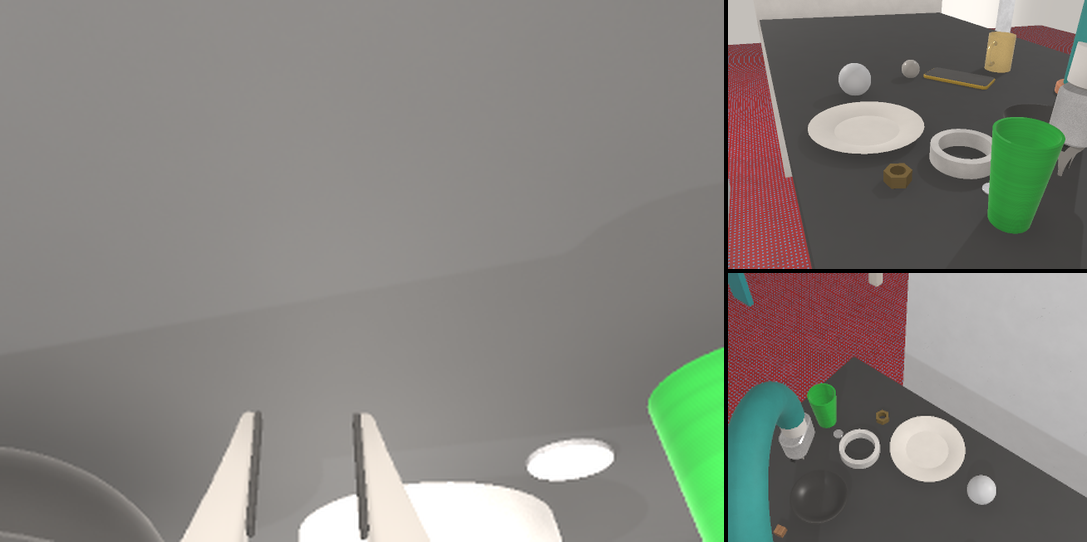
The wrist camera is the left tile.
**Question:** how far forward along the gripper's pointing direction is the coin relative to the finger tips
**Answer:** 16 mm along the approach axis.

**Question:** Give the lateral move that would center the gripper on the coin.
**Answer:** Probably 81 mm to the right.

